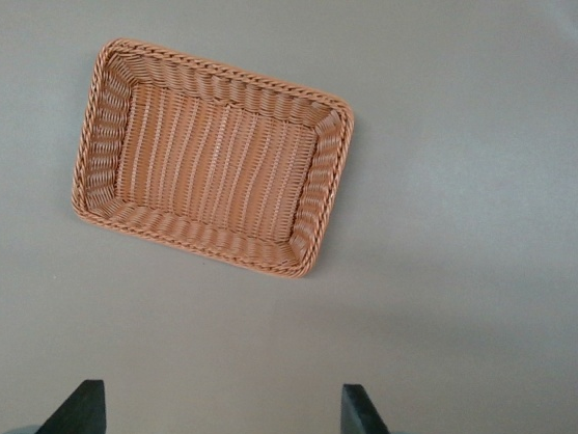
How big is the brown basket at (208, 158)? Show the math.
True size ≈ 34.4 cm
Edge pixels: (83, 124), (334, 193)
Apparent size = √((334 − 83)² + (193 − 124)²) = 260 px
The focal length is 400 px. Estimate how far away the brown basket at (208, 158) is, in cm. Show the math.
Depth = focal length × true size / apparent size = 400 × 34.4 / 260 = 52.9 cm
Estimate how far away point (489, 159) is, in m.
0.57
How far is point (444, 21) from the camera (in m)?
0.55
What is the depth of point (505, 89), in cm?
55.5
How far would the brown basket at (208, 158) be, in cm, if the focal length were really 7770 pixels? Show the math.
Depth = focal length × true size / apparent size = 7770 × 34.4 / 260 = 1028.0 cm
